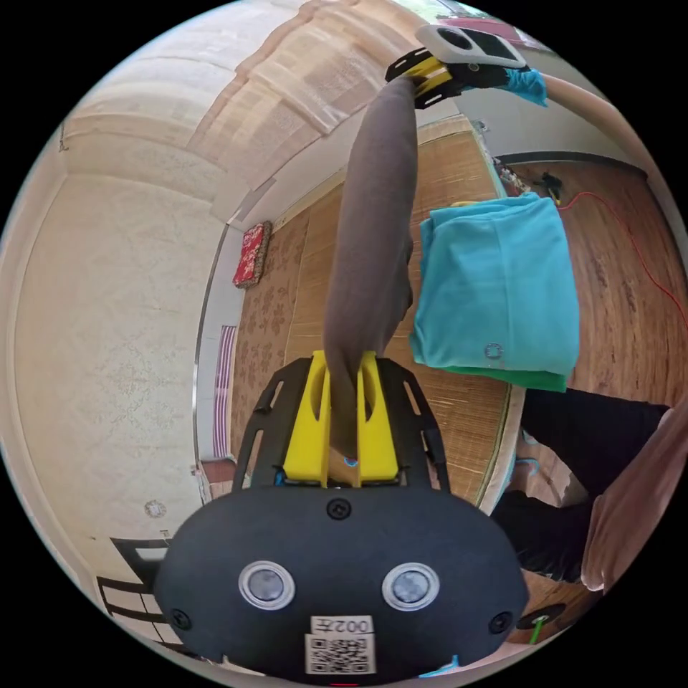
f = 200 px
1. Distance to the spot at x=457, y=426 exceeds distance to the spot at x=431, y=275 by how much? I need it in cm. Leave out the unit.
12.6
2. Quick check: how far is the spot at x=506, y=398 from the spot at x=195, y=213? I need it in cm. Leave out the unit.
246.3
3. Could you work out the distance between the spot at x=440, y=312 and the spot at x=225, y=461? I need it in cm. Leave out the unit.
222.0
4. 70 centimetres — is the spot at x=506, y=398 closer than that to the camera? Write 1 for yes and 0 for no.
1
5. Distance to the spot at x=195, y=213 exceeds distance to the spot at x=440, y=312 by how much? I need it in cm. Leave out the unit.
99.0
6. Please tell me the depth of the spot at x=173, y=385 as seen from the camera. I need it in cm. Leave out the unit.
134.0
7. How far away does the spot at x=225, y=461 sit from the point where this was shot? I need it in cm. Leave out the unit.
161.7
